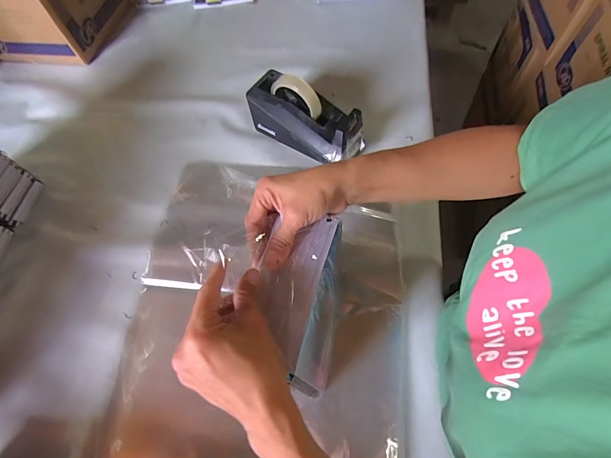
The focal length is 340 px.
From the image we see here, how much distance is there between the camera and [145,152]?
0.665 meters

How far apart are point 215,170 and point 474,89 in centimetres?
168.0

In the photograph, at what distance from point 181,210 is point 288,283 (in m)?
0.347

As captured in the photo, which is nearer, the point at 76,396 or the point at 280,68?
the point at 76,396

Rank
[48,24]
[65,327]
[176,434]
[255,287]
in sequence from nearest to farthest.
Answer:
[255,287] → [176,434] → [65,327] → [48,24]

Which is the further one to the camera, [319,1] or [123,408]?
[319,1]

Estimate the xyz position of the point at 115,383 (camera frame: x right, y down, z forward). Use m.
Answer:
(-0.262, 0.212, 0.468)

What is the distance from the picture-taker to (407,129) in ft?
2.082

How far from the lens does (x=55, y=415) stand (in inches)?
17.71

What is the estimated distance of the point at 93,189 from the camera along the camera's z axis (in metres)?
0.625

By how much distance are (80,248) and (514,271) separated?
60.8 cm

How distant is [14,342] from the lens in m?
0.499

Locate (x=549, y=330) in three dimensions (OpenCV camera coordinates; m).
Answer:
(0.143, 0.059, 0.205)

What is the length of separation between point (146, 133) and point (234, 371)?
1.969ft

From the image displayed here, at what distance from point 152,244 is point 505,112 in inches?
43.55

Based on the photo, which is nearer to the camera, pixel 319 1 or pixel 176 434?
pixel 176 434

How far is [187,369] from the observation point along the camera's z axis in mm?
242

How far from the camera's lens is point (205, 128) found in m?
0.671

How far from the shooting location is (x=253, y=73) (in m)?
0.723

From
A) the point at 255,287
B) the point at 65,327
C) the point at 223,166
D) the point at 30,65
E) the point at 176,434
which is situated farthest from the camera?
the point at 30,65

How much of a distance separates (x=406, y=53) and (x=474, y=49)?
150.5 centimetres

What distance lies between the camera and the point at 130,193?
2.025 feet

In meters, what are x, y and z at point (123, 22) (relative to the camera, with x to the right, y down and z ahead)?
(-0.440, -0.497, 0.818)
